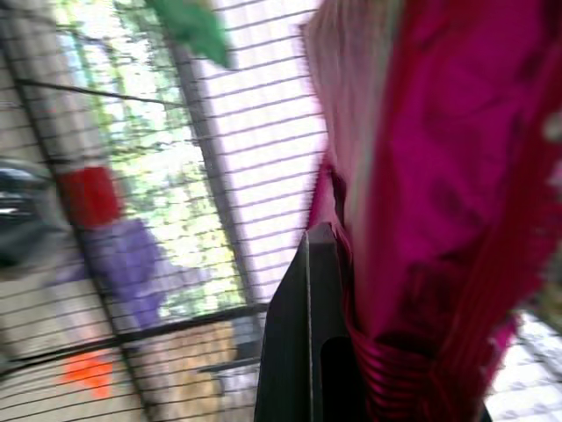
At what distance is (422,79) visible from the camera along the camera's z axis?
0.047m

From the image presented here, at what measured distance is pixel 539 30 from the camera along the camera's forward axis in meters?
0.043

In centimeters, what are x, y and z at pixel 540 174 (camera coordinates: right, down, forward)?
(3.5, -0.5, 4.6)

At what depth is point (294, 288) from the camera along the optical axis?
0.077 m

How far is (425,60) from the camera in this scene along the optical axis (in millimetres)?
46

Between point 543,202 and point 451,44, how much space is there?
24 millimetres

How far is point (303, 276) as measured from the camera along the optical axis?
0.259ft

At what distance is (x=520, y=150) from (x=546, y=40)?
0.53 inches

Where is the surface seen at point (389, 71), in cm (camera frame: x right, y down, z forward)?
(1.6, -2.0, 5.0)

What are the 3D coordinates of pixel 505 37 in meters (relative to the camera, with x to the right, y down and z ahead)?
(0.029, -0.022, 0.043)

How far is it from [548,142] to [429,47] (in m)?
0.020

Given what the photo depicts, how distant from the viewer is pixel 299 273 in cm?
8.1

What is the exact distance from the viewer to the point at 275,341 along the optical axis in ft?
0.224

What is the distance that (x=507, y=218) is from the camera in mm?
48

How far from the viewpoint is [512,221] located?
0.158ft
